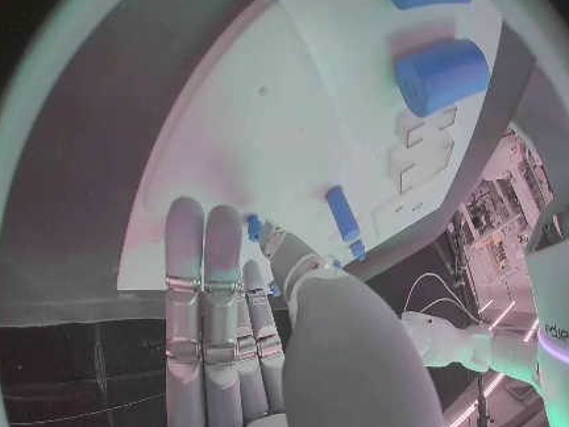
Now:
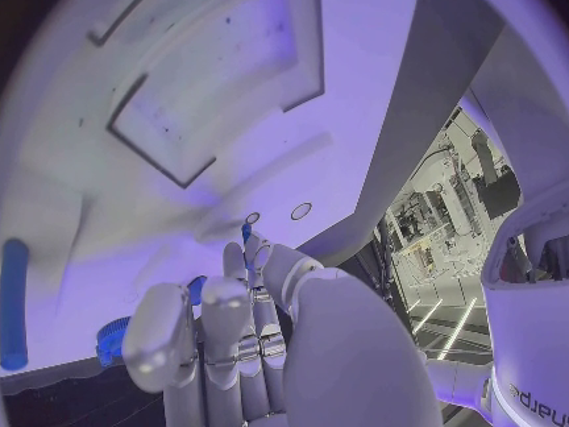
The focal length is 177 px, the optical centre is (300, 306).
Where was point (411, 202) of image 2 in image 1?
[482, 190]
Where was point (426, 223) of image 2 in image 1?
[498, 214]
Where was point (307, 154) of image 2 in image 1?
[427, 181]
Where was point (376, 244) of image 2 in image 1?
[449, 234]
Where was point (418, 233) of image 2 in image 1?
[490, 225]
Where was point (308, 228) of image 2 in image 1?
[413, 218]
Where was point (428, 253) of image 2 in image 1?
[501, 248]
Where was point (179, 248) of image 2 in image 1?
[362, 220]
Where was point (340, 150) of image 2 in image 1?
[439, 177]
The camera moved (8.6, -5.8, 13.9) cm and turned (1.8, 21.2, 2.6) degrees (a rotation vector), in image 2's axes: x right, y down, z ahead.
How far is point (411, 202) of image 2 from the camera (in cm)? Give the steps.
Match in image 1: (482, 190)
Lens distortion: too large to triangulate
Estimated depth ≈ 268.6 cm
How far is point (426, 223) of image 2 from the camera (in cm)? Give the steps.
Match in image 1: (498, 214)
Lens distortion: too large to triangulate
Estimated depth ≈ 265.5 cm
